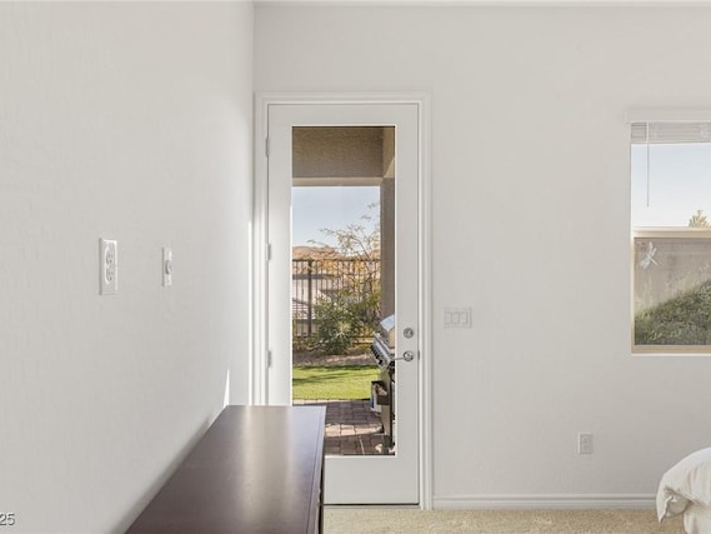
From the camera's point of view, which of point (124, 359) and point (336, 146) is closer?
point (124, 359)

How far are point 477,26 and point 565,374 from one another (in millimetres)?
1874

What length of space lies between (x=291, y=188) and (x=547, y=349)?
159 centimetres

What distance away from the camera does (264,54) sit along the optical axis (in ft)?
11.0

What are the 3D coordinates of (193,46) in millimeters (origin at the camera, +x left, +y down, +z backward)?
(480, -649, -1898)

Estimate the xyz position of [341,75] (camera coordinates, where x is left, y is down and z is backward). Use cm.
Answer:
(7, -100, -337)

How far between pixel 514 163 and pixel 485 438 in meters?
1.45

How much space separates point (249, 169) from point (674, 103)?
7.34ft

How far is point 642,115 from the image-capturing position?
11.1ft

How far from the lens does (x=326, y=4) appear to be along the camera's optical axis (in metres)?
3.35

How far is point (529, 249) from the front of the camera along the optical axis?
339 cm

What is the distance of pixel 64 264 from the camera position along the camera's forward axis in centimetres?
98

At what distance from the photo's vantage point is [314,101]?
11.0 feet

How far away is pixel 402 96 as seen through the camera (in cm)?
336

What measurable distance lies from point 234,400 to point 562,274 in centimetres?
181

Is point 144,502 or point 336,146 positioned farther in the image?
point 336,146

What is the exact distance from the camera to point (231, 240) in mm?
2688

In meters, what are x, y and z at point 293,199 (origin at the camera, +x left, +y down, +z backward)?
(0.33, -0.36, -3.41)

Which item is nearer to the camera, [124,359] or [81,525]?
[81,525]

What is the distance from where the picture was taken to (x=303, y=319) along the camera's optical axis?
343 cm

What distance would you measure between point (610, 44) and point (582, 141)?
1.74ft

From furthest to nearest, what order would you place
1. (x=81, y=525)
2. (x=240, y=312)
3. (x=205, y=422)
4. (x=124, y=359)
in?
(x=240, y=312), (x=205, y=422), (x=124, y=359), (x=81, y=525)

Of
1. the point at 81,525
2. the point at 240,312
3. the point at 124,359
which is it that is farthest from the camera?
the point at 240,312
